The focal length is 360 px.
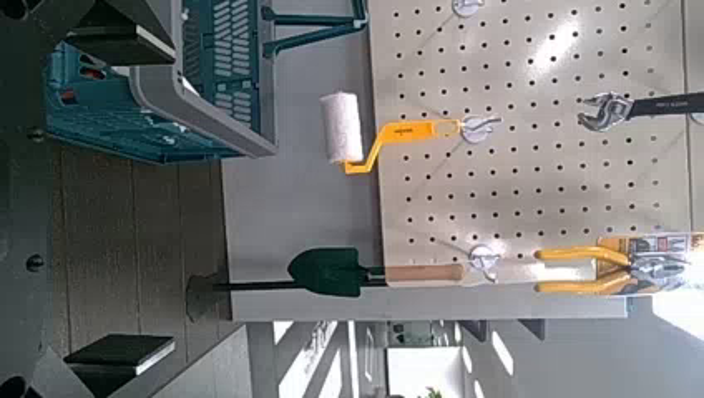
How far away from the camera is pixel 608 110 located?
383 millimetres

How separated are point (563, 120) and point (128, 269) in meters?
0.56

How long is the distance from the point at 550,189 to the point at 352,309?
0.33 metres

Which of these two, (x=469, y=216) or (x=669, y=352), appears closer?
(x=469, y=216)

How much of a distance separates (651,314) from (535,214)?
2.80 m

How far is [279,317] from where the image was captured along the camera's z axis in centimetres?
58.1

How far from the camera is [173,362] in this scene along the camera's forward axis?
1.444ft

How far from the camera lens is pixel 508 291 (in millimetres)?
522

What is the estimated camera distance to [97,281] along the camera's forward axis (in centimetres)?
33.6

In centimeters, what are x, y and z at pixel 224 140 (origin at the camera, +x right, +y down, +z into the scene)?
(-12.2, -5.9, 34.2)

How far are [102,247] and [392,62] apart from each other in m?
0.42

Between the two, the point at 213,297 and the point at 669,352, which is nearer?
the point at 213,297

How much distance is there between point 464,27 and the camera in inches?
19.25

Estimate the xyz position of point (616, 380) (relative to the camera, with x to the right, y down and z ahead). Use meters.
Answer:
(1.855, 1.269, 2.509)

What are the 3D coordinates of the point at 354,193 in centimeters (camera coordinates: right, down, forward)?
(0.1, -1.3, 54.9)

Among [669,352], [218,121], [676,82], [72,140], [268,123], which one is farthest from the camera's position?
[669,352]

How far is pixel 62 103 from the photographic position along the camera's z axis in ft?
0.87

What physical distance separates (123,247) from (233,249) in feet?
0.73

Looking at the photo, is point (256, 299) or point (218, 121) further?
point (256, 299)

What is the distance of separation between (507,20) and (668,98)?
0.21 metres

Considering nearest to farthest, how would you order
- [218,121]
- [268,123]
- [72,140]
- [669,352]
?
[218,121] → [72,140] → [268,123] → [669,352]

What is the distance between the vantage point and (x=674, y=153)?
0.46 metres

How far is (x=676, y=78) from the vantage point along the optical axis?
0.46 metres
